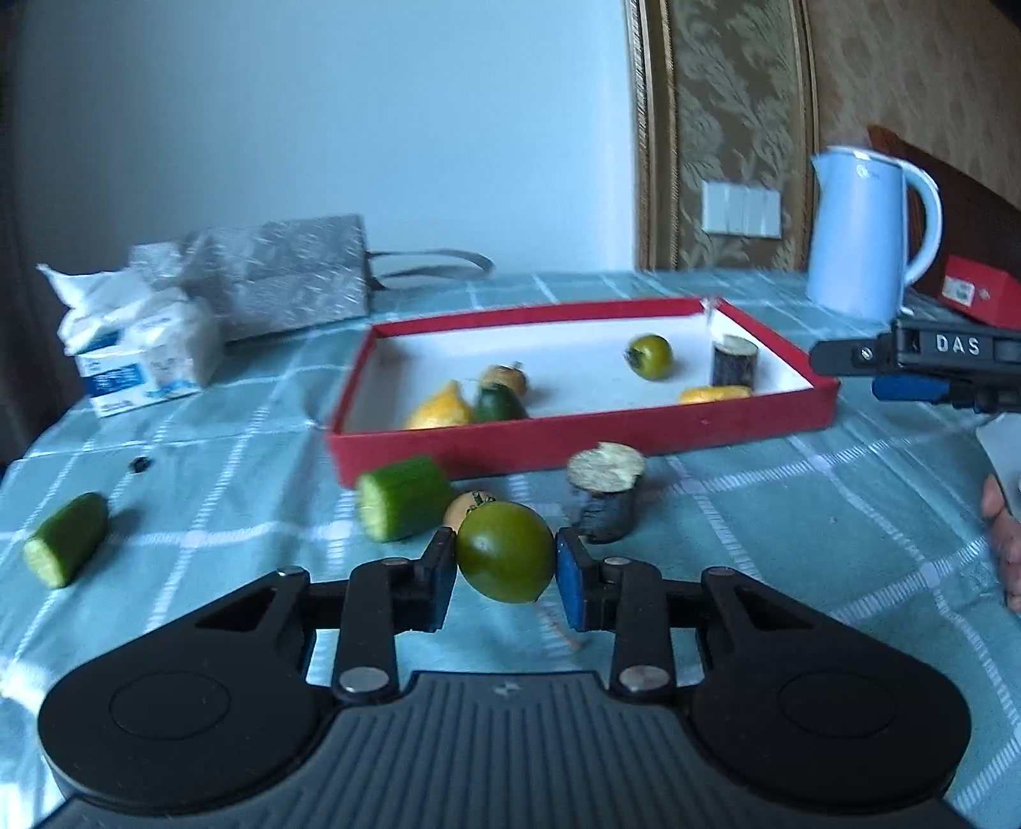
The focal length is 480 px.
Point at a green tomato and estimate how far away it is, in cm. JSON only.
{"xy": [506, 542], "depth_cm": 14.1}
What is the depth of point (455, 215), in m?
0.749
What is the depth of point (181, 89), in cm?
53.4
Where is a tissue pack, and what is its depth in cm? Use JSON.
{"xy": [141, 357], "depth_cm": 33.4}
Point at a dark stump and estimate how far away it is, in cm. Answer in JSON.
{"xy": [734, 361], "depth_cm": 30.1}
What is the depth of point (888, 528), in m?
0.188
